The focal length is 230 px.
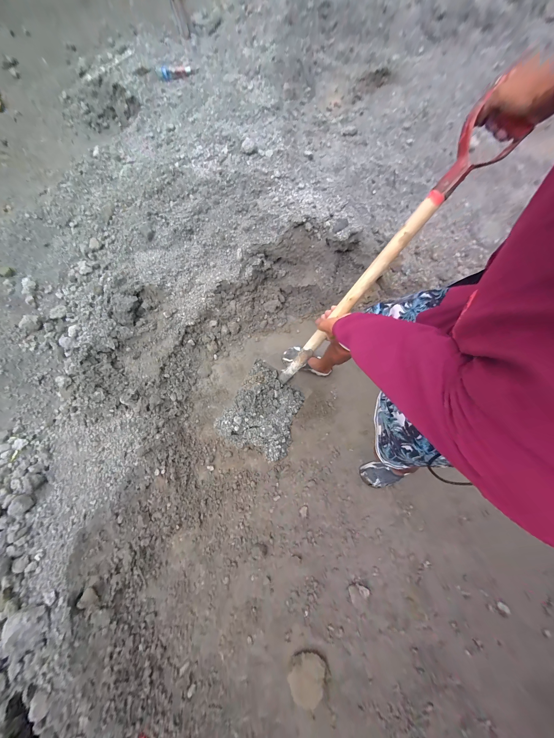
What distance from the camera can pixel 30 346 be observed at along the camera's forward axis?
4.256ft

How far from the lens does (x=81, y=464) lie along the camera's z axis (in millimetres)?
1143

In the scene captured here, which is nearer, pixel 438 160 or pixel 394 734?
pixel 394 734

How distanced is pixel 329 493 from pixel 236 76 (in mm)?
2457

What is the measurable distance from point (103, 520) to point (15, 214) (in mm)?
1924

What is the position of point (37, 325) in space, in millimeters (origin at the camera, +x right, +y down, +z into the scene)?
(-1340, -244, 1309)

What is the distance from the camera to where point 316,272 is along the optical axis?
123.5 cm

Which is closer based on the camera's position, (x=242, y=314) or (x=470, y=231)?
(x=242, y=314)

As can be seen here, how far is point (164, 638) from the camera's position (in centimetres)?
104.1

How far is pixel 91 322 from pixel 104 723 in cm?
169.0

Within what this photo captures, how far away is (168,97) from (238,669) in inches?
119.25

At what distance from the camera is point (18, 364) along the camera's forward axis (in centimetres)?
128.3

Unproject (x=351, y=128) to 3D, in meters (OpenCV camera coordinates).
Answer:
(0.484, -1.562, 1.514)

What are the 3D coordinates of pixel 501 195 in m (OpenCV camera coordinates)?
(1.544, -1.194, 1.608)

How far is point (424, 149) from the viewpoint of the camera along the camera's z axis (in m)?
1.599

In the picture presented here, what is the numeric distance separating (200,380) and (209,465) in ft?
1.466

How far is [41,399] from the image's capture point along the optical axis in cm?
125.1

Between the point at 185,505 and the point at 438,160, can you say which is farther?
the point at 438,160

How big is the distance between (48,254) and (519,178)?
3107 mm

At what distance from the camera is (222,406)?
126.9cm

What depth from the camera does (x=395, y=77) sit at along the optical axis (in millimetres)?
1763
